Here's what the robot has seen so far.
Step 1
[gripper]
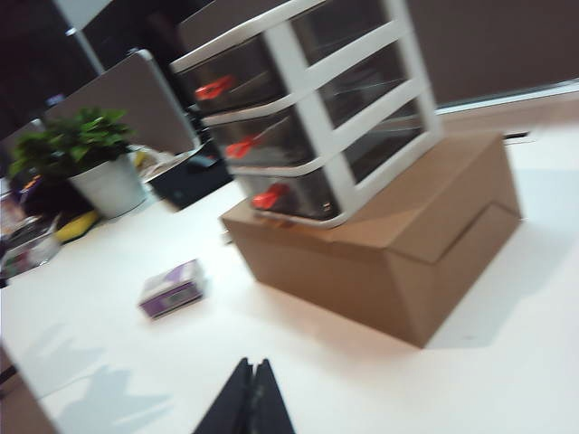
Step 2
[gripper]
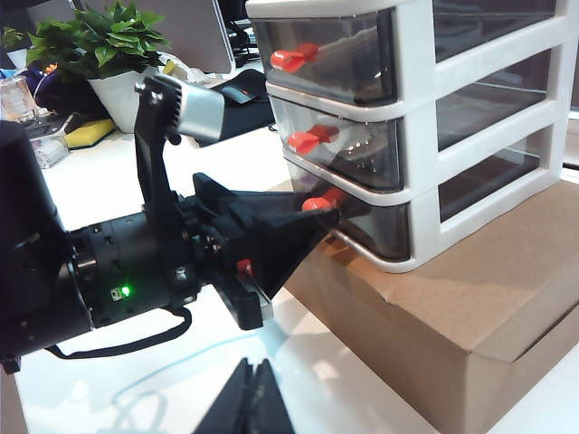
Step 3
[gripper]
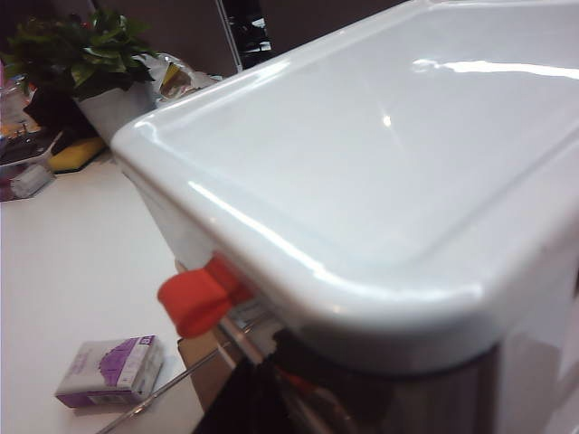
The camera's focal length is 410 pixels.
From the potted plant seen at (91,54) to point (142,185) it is twenty-nine inches.
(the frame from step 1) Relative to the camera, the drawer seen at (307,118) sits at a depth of twelve inches.
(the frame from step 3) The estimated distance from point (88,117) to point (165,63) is fifteen inches.
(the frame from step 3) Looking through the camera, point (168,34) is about fifty-one inches away.
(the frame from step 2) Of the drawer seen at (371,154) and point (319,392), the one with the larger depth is point (319,392).
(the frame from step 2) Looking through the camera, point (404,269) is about ten inches away.
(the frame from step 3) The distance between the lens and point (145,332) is sixteen inches.
